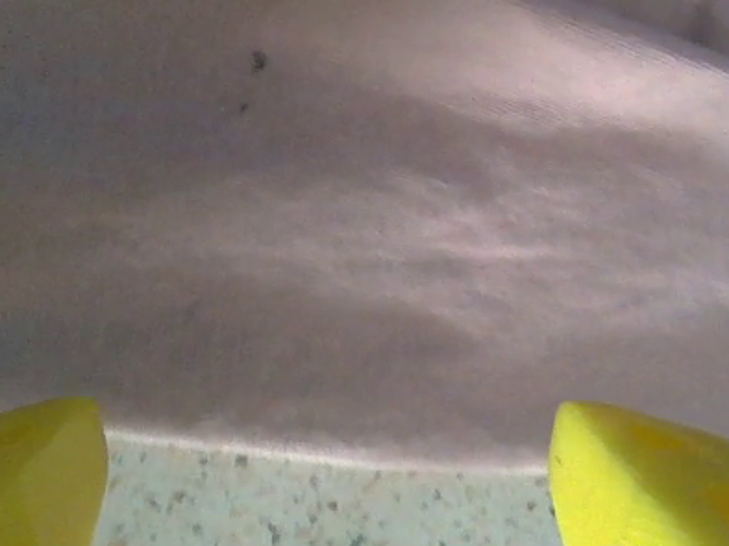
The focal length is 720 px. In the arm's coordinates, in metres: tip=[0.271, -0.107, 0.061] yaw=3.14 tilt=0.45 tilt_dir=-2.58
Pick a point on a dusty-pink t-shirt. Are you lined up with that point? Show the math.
Dusty-pink t-shirt: at (335, 137)
Spot straight below the gripper: (235, 302)
Error right in the picture ~ 0.020 m
Error up in the picture ~ 0.030 m
Picture right, in the arm's axes = (cos(yaw), sin(yaw)) = (cos(3.14), sin(3.14)) = (-1.000, 0.002)
Picture up, in the arm's axes = (-sin(yaw), cos(yaw)) = (-0.002, -1.000)
Move = error right * picture right + error up * picture up = 0.020 * (-1.000, 0.002) + 0.030 * (-0.002, -1.000) = (-0.020, -0.030) m
Target = tip + move = (0.271, -0.107) + (-0.020, -0.030) = (0.251, -0.137) m
Distance to move = sqrt((-0.020)**2 + (-0.030)**2) = 0.036 m
Lined up (within 0.02 m)? 0.036 >= 0.02, so no
